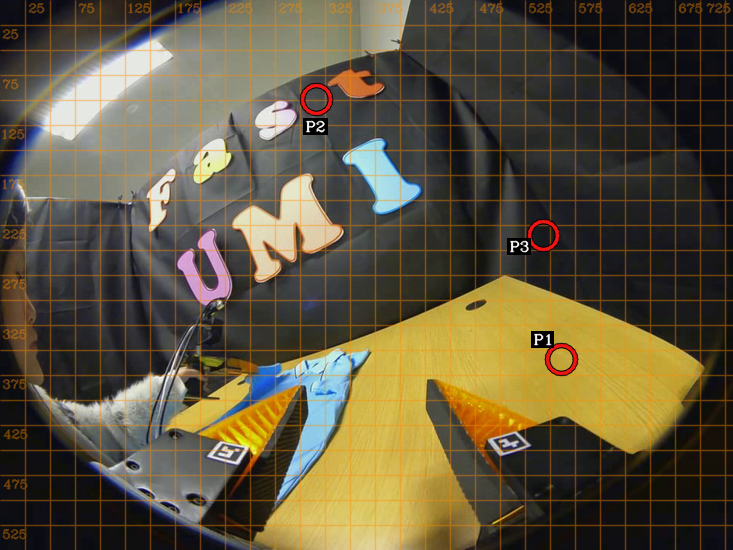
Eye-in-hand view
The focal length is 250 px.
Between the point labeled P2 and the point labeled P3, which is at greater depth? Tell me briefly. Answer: Looks like the point labeled P2.
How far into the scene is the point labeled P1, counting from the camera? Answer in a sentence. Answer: I'd say 7.9 inches.
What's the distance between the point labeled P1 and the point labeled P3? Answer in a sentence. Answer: They're about 25.1 inches apart.
